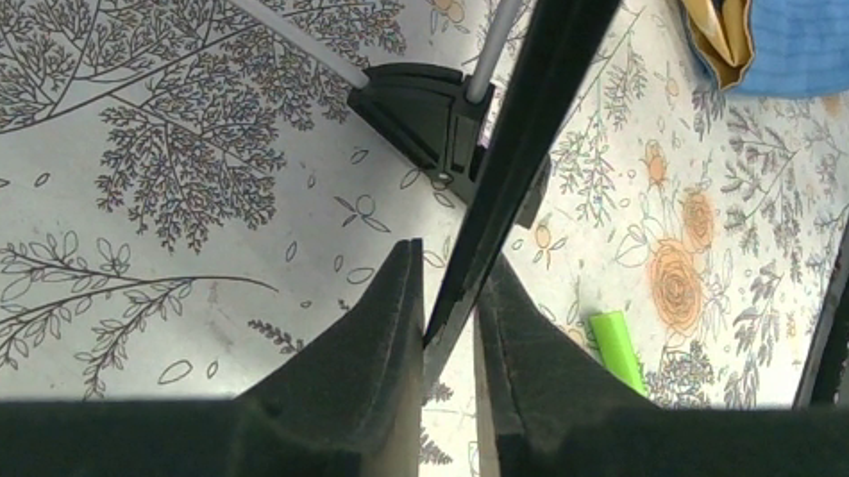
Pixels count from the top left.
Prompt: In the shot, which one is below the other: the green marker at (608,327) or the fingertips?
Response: In the shot, the green marker at (608,327) is below the fingertips.

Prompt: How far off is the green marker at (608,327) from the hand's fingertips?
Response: The green marker at (608,327) is 15.6 cm away.

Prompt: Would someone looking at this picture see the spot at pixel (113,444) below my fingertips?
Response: Yes.

